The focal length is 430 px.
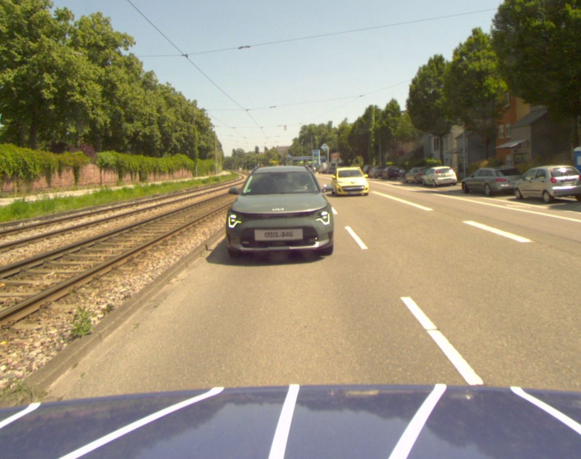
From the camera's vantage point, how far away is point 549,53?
20708mm

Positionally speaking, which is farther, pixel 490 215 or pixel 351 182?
pixel 351 182

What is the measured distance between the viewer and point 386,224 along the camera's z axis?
1179 cm

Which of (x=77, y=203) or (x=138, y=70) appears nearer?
(x=77, y=203)

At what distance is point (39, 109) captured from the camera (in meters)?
32.0

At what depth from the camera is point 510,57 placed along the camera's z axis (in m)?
23.1

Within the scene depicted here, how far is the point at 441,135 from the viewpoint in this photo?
146 feet

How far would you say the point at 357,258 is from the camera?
25.6 ft

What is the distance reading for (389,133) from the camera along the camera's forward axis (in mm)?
62151

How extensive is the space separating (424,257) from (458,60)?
31201 mm

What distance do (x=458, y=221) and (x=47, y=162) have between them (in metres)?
24.0

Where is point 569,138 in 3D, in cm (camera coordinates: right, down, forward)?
(1858, -608, 2787)

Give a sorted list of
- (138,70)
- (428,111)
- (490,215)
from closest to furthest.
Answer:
(490,215) → (428,111) → (138,70)

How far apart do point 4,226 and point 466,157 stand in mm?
32309

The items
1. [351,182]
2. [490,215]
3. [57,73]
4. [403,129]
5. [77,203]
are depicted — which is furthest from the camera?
[403,129]

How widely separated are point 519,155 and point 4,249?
31338 millimetres

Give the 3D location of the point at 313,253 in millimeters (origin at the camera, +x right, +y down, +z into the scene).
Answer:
(372, 348, 6973)

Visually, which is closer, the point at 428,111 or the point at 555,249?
the point at 555,249

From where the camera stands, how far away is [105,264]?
27.5 feet

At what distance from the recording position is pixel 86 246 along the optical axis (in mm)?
9489

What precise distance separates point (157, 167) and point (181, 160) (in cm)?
1130

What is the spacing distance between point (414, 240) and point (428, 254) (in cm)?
143

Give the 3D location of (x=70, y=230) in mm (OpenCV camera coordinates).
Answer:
(-6561, -25, 13138)
